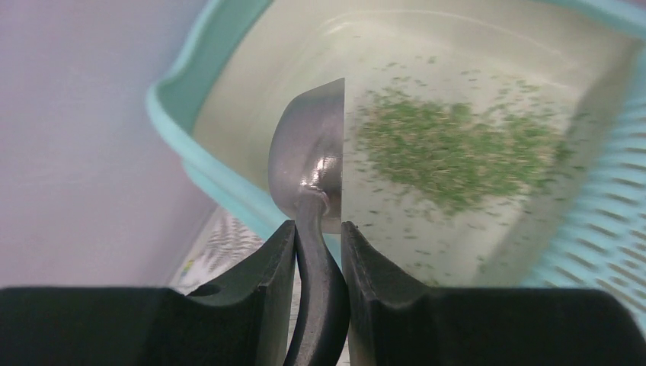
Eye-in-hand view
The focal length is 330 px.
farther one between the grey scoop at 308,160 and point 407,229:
Point 407,229
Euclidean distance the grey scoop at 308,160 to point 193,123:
273 mm
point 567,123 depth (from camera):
345 mm
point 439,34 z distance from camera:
401 mm
